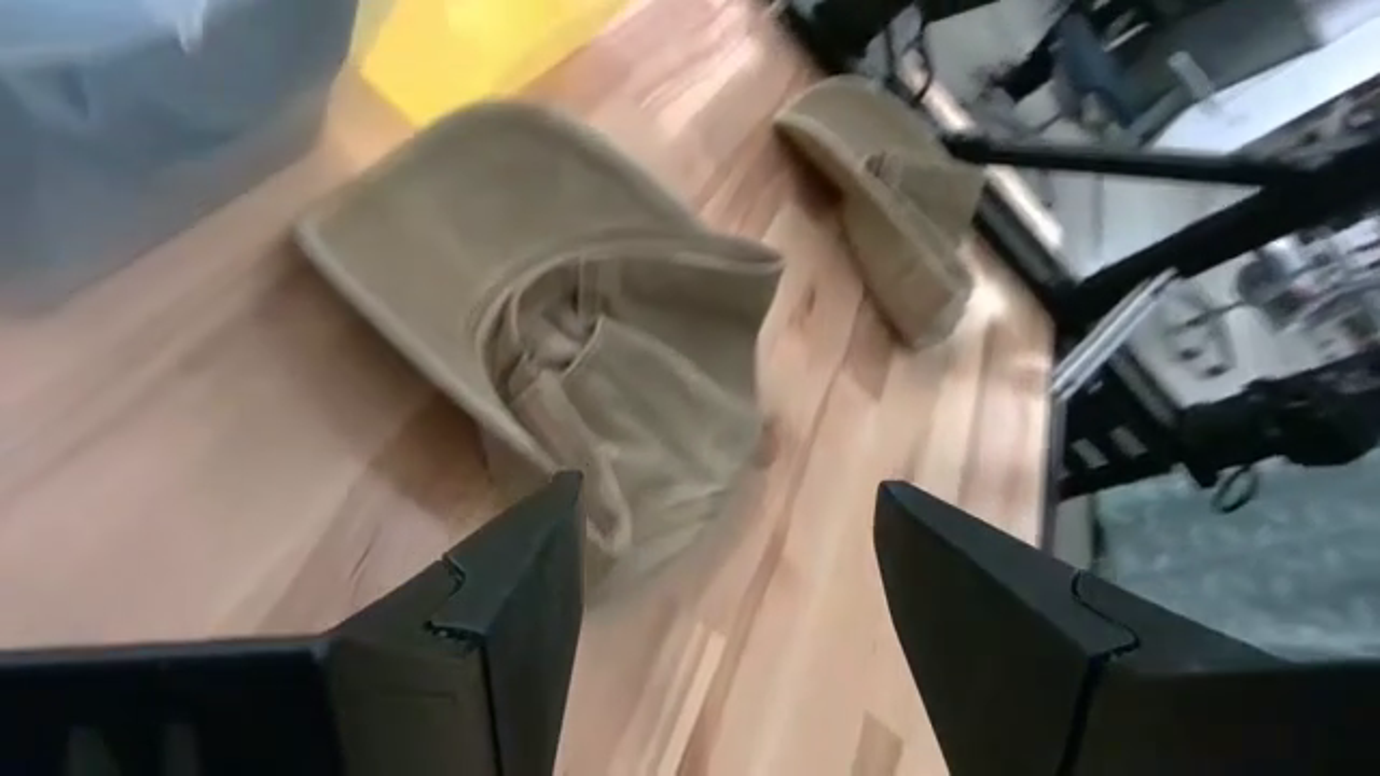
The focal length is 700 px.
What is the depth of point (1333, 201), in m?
0.635
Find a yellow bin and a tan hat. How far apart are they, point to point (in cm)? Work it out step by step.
Yellow bin: at (453, 52), depth ~ 33.4 cm
Tan hat: at (525, 261), depth ~ 33.5 cm
Difference across the image ~ 10.7 cm
Depth difference = 33.5 - 33.4 = 0.1 cm
Straight-line distance = sqrt(difference across the image**2 + depth difference**2) = sqrt(10.7**2 + 0.1**2) = 10.7 cm
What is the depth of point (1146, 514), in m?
3.550
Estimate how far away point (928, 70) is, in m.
0.726
